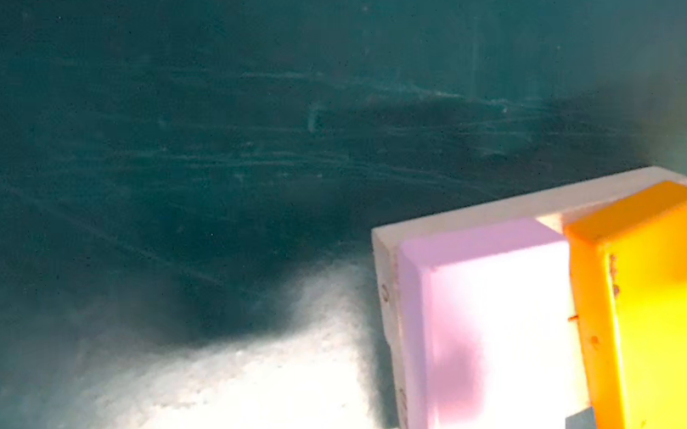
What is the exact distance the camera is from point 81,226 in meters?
0.114

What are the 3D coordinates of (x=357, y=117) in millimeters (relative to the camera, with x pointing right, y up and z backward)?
(4, 18, -117)

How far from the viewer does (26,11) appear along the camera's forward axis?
10.3cm

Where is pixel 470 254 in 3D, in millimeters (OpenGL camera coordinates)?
(24, -7, -103)

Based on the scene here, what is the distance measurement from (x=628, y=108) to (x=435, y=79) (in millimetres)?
52

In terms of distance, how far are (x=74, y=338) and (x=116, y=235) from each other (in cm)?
2.0

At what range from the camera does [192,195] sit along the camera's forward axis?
0.115m

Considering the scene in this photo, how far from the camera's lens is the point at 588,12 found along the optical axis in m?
0.120

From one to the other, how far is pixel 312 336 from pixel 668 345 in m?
0.077

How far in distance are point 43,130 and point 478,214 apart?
7.9 centimetres

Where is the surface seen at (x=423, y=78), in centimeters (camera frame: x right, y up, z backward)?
(1.7, 2.6, -11.7)

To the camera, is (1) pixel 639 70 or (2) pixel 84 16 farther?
(1) pixel 639 70

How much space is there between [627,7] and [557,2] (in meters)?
0.020

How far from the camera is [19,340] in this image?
11.8cm

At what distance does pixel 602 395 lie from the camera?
0.118 m

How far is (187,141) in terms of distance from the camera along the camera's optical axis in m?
0.113

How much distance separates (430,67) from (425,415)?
0.065 m

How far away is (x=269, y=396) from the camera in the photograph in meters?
0.131

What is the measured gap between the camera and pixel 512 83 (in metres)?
0.121
